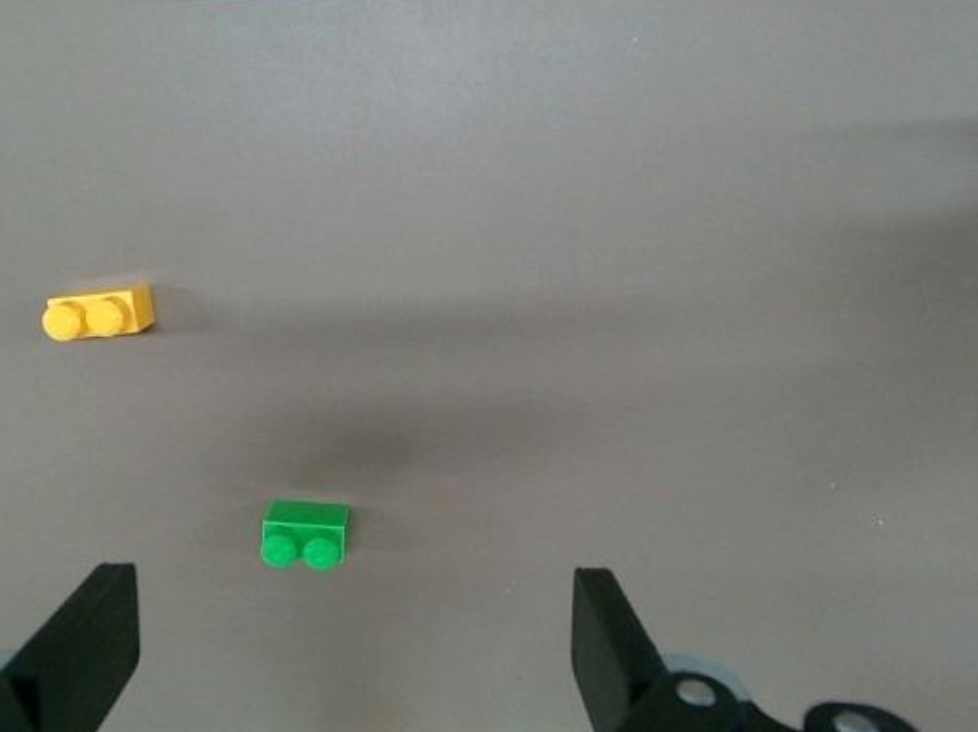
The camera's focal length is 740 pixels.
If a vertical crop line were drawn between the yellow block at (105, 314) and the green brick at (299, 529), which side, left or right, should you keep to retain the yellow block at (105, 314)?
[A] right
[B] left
B
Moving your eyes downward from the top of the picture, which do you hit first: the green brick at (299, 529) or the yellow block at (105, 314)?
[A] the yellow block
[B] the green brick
A
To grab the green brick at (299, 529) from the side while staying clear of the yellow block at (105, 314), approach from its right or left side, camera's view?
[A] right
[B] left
A
